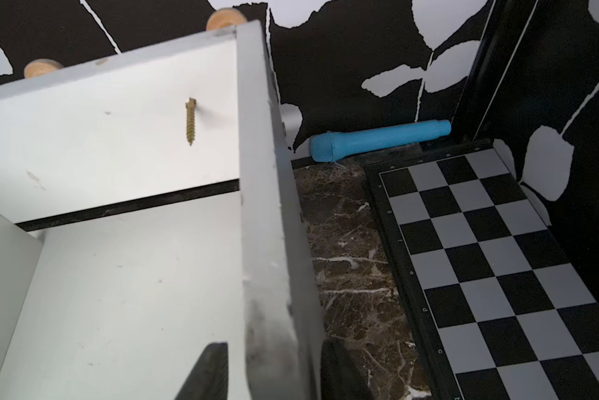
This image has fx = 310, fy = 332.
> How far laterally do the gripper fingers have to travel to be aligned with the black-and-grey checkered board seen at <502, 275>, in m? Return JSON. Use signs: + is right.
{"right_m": 0.259}
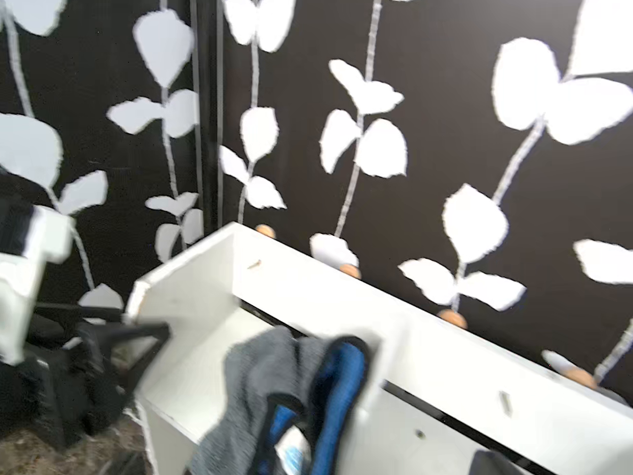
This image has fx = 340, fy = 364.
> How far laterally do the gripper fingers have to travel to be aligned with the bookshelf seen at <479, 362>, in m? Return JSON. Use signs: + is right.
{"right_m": 0.144}
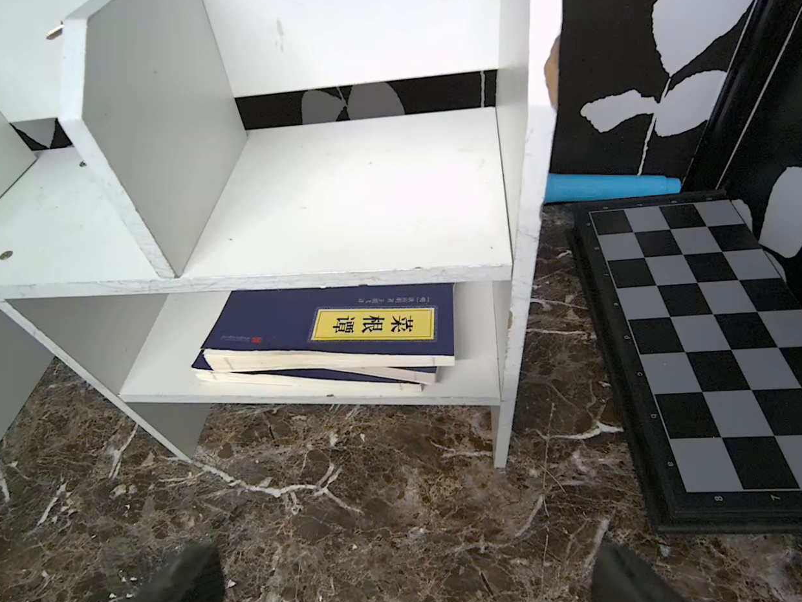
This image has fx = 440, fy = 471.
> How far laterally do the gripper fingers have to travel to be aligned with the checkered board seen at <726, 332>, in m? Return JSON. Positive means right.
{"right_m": 0.306}
